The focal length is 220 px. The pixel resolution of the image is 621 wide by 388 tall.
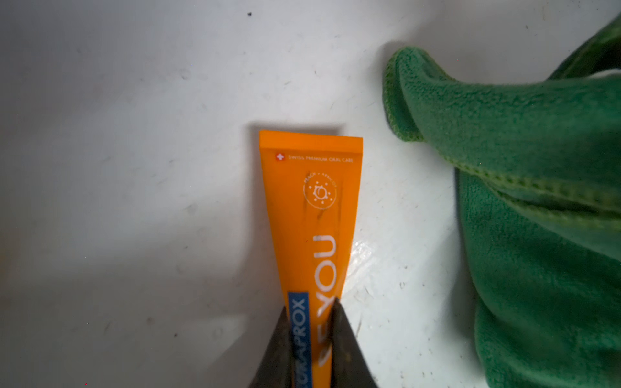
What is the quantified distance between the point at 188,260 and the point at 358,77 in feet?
0.34

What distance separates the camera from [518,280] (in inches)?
3.99

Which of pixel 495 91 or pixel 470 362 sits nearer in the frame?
pixel 495 91

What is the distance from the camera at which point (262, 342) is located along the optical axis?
0.09 m

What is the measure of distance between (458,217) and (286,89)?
115mm

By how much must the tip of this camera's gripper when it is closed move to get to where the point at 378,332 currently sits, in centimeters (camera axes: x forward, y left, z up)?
(1.3, -3.4, -1.6)

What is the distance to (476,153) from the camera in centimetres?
7.6

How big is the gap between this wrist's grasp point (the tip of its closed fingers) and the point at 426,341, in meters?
0.07

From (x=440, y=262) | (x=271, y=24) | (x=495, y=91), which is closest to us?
(x=495, y=91)

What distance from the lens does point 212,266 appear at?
0.09 metres

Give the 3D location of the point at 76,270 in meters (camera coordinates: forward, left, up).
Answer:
(0.071, 0.077, -0.025)

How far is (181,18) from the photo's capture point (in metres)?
0.08

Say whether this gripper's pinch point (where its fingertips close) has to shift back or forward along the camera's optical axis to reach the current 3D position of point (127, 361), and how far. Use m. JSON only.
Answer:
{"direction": "back", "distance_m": 0.020}

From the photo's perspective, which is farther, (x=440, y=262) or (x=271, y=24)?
(x=440, y=262)

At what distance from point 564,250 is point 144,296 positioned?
0.555ft

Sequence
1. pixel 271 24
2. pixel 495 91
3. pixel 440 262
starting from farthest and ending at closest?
pixel 440 262 → pixel 271 24 → pixel 495 91

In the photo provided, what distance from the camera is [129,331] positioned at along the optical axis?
0.08 meters

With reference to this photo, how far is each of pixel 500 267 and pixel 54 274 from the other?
18.0 centimetres

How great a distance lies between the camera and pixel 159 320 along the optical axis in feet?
0.26

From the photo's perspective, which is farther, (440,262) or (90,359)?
(440,262)

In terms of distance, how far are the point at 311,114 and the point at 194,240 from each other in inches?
2.68

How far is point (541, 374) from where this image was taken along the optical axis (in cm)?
9.2

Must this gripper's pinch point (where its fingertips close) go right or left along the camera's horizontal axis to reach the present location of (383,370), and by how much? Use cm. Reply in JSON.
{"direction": "right", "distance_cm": 3.7}

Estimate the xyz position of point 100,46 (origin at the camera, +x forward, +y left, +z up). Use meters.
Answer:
(0.074, 0.071, 0.046)

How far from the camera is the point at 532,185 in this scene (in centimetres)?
6.8

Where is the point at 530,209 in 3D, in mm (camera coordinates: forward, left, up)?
(77, -79, -6)

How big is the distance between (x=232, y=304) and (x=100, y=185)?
6.1 cm
